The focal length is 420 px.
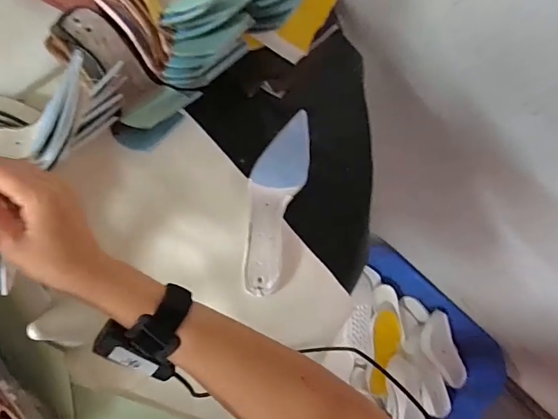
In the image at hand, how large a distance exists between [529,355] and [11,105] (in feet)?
4.166

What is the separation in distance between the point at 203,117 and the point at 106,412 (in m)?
0.408

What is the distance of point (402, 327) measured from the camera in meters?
1.224

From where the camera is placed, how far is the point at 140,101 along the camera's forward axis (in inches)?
22.15

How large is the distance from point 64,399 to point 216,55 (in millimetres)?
443

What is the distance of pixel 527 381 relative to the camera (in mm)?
1253

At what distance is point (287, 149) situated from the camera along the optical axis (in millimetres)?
549

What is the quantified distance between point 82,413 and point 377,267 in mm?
917

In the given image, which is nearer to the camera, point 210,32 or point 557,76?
point 210,32

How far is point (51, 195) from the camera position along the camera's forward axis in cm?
27.4

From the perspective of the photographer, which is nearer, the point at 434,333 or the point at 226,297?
the point at 226,297

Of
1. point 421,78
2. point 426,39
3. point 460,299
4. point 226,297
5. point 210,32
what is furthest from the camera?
point 460,299

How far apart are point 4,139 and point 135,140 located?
0.153m

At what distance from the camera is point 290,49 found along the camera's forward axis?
620mm

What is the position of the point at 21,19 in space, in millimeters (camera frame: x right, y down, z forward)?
(-346, -252, 553)

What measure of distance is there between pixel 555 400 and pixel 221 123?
1.212m

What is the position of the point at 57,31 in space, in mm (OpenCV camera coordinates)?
(-283, -224, 530)

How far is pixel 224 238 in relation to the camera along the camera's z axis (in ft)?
1.828

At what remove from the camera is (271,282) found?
551 mm

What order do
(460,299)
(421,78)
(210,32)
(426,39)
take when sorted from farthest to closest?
(460,299)
(421,78)
(426,39)
(210,32)

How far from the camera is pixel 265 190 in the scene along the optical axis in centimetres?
56.5

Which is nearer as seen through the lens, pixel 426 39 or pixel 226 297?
pixel 226 297

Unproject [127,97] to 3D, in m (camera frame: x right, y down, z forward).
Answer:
(-0.203, -0.148, 0.557)
